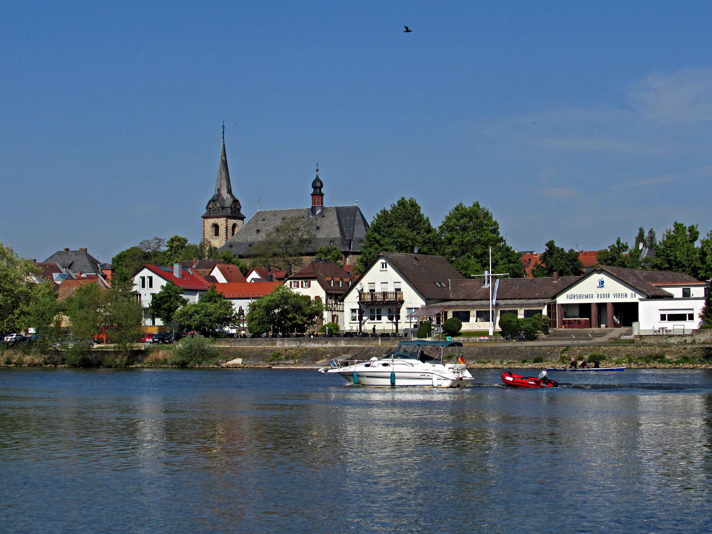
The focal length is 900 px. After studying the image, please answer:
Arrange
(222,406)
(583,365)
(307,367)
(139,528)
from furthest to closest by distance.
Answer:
(307,367) > (583,365) > (222,406) > (139,528)

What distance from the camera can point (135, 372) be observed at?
2977 inches

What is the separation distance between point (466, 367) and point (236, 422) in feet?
94.0

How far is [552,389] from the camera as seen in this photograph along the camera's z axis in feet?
175

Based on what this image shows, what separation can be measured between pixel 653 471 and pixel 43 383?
160 ft

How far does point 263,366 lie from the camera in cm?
7899

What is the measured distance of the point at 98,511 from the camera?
23285mm

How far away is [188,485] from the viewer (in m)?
26.2

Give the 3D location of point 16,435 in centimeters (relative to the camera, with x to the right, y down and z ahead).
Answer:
(-1400, 697, 3740)

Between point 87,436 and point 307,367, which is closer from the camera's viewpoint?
point 87,436

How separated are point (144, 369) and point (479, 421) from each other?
153ft

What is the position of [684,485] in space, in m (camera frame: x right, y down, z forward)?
(9.33, 6.20, 25.59)

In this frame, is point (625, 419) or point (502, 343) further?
point (502, 343)

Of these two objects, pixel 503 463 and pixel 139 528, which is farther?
pixel 503 463

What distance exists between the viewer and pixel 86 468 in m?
29.3

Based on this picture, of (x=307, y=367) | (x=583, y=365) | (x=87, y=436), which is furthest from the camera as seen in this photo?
(x=307, y=367)

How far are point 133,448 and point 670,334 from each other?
53.6 m

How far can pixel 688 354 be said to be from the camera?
6645 centimetres

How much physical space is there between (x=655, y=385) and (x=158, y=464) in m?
33.9

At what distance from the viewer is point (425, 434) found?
3624cm

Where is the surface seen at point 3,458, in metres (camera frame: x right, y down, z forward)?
(-12.33, 6.69, 31.70)

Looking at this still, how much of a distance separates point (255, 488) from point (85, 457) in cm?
884

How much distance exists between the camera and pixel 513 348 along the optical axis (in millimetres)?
71520
